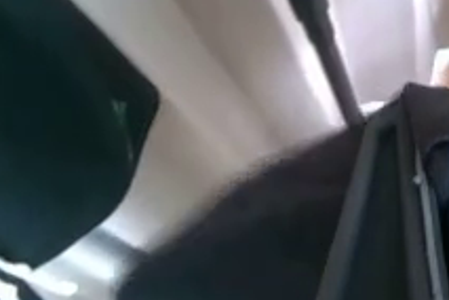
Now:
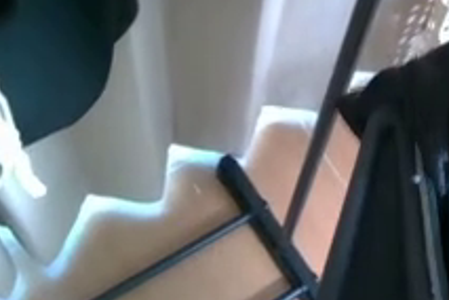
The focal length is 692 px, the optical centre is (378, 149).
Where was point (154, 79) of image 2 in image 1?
[230, 123]
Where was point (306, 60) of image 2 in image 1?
[378, 60]
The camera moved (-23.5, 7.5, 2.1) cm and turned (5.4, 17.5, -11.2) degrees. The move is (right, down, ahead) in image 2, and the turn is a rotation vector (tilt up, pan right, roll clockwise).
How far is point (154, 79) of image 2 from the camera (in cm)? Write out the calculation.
Match in image 1: (230, 123)
Lens distortion: small
With the camera's turn undone = (230, 123) rotated by (-5.4, -17.5, 11.2) degrees = (-10, 135)
Disparity in x = -10 − 154 = -164 px
Pixels from centre = -10 − 378 = -388 px
Depth = (focal length × move right − pixels from centre × move ahead) ÷ disparity = (692 × (-23.5) − (-388) × 2.1) ÷ (-164) = (-16262 − (-814.8)) ÷ (-164) = -15447.2 ÷ (-164) = 94.2 cm
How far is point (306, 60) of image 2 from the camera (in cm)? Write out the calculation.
Match in image 1: (378, 60)
Lens distortion: small
With the camera's turn undone = (378, 60) rotated by (-5.4, -17.5, 11.2) degrees = (174, 104)
Disparity in x = 174 − 306 = -132 px
Pixels from centre = 174 − 378 = -204 px
Depth = (focal length × move right − pixels from centre × move ahead) ÷ disparity = (692 × (-23.5) − (-204) × 2.1) ÷ (-132) = (-16262 − (-428.4)) ÷ (-132) = -15833.6 ÷ (-132) = 120.0 cm
